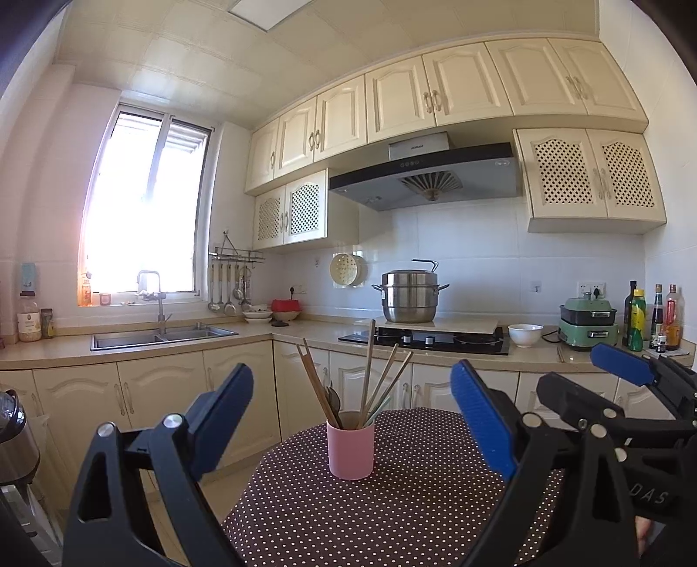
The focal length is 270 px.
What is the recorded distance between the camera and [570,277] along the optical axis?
1.046 m

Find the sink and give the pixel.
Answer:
[164, 338]

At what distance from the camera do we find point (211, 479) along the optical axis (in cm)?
101.6

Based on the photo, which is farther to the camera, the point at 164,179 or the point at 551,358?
the point at 164,179

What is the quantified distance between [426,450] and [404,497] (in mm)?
150

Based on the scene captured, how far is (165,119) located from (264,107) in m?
0.776

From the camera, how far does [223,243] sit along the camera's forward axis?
175.8 centimetres

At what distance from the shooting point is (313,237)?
160.2cm

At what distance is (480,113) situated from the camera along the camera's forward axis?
2.926 ft

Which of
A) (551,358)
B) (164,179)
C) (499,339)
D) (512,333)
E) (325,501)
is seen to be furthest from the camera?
(164,179)

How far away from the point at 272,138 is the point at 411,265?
1.357 m

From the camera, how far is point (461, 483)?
13.46 inches

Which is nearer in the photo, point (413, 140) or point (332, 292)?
point (413, 140)

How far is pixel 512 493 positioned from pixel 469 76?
4.861 ft

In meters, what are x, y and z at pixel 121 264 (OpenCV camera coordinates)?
(-1.415, -0.169, 1.202)

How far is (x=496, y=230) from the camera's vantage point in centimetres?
128.1

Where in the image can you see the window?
(144,218)

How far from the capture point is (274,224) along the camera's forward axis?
72.05 inches

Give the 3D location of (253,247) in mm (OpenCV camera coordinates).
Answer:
(-750, -339, 1963)
